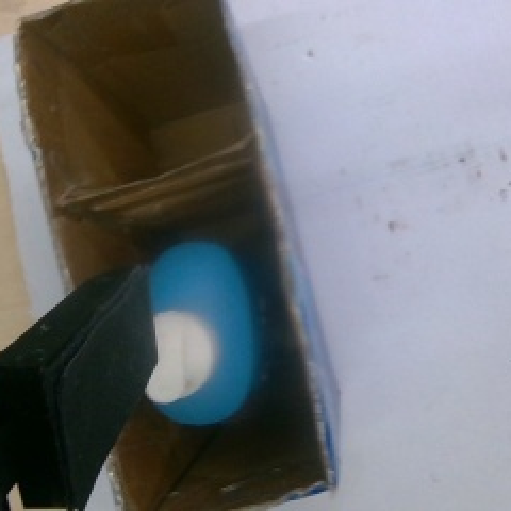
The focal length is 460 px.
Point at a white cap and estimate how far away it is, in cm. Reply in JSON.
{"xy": [186, 341], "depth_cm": 17.2}
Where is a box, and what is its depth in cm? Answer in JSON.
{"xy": [150, 130], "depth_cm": 37.6}
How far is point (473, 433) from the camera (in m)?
0.354
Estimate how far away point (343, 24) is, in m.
0.377
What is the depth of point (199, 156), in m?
0.375
